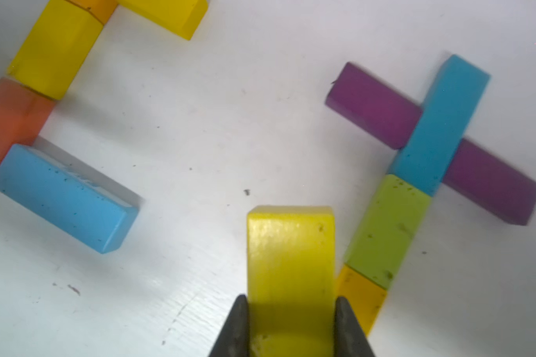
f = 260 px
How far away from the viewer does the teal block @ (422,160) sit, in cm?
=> About 17.1 cm from the camera.
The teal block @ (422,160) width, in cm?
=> Something like 2.9 cm.
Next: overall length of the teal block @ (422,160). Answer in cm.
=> Best guess, 8.8 cm.
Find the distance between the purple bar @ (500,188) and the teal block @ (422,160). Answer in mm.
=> It comes to 53 mm.
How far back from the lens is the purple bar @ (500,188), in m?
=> The purple bar @ (500,188) sits about 0.170 m away.
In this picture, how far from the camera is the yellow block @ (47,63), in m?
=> About 0.176 m.
